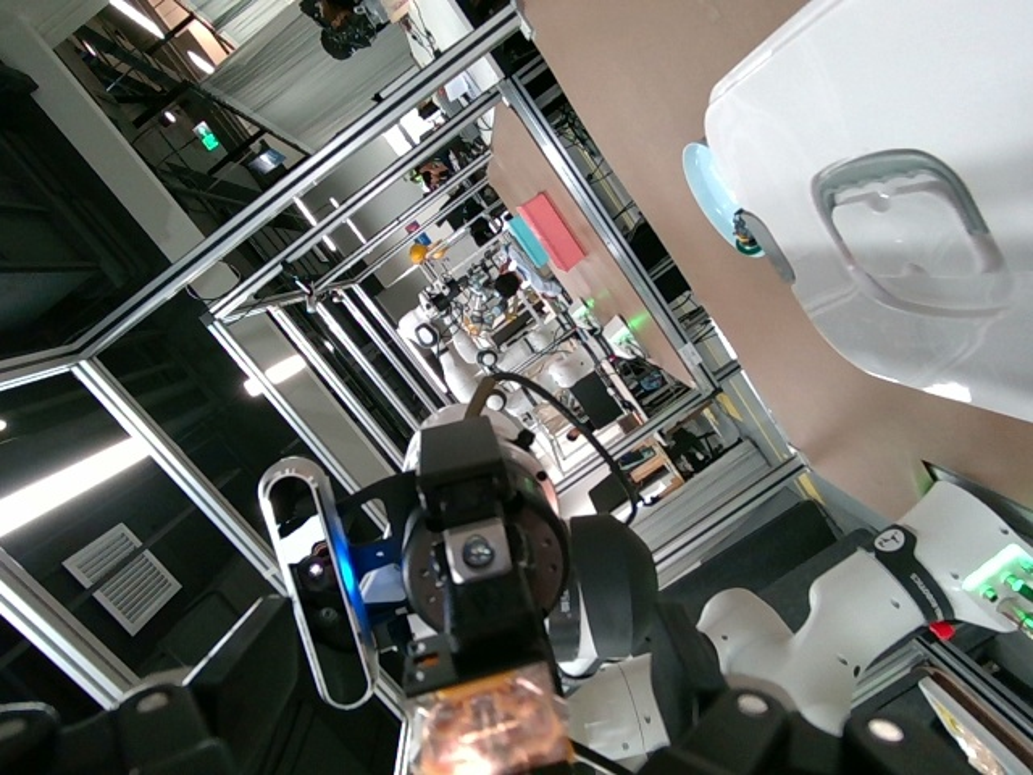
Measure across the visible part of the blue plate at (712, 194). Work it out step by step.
True size ≈ 16.7 cm
Opposite edges: (689, 146), (742, 253)
Size in pixels = sqrt((742 - 689)^2 + (253 - 146)^2) = 119 px
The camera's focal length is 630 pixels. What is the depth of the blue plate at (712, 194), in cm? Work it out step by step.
Distance = focal length * true size / size in pixels = 630 * 16.7 / 119 = 88.4 cm
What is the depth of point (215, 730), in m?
0.111
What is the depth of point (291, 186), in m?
1.288
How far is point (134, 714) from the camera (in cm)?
10.2
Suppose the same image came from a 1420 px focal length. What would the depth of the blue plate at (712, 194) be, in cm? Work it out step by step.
Distance = focal length * true size / size in pixels = 1420 * 16.7 / 119 = 199.3 cm
